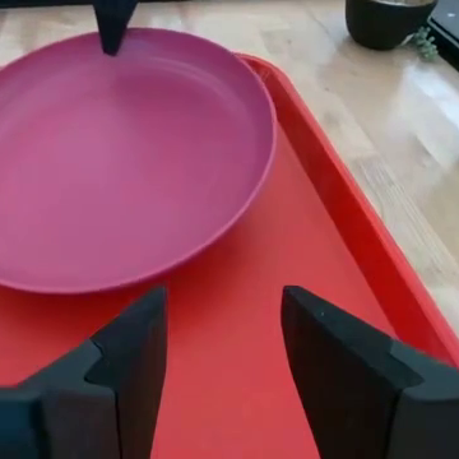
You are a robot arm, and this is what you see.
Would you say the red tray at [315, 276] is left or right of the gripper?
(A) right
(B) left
A
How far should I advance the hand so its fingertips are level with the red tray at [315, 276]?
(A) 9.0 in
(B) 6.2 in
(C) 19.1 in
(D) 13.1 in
B
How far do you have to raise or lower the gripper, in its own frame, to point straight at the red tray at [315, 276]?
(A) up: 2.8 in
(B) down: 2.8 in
B
